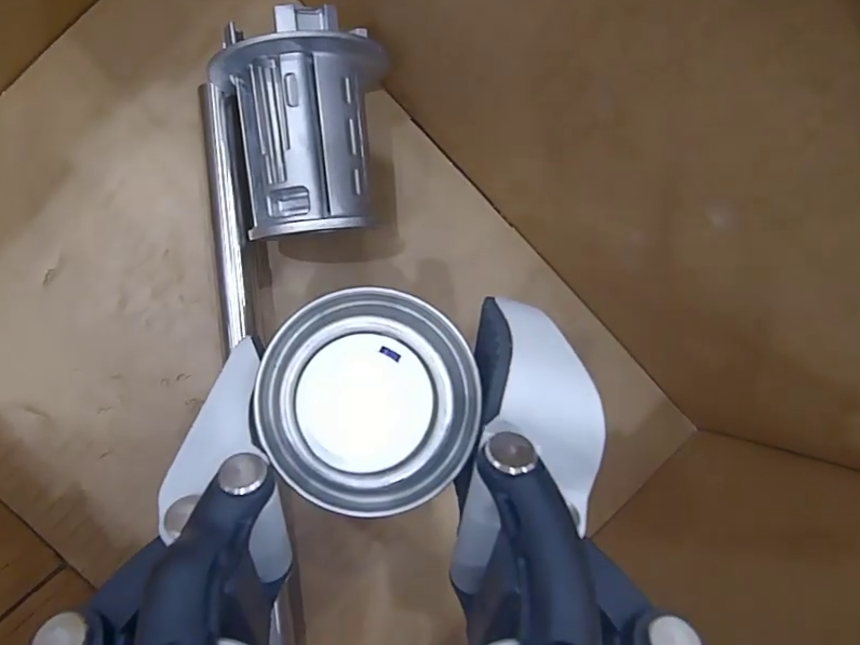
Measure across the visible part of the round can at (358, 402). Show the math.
Real size ≈ 4.0 cm
Edge pixels: (253, 402), (481, 402)
Size in pixels = 481 − 253 = 228 px
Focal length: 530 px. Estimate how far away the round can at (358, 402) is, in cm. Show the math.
Depth = focal length × real size / size in pixels = 530 × 4.0 / 228 = 9.3 cm
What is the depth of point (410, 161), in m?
0.20
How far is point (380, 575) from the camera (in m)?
0.21
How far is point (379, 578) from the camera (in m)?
0.21
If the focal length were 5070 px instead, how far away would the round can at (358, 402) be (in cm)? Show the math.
Depth = focal length × real size / size in pixels = 5070 × 4.0 / 228 = 88.9 cm
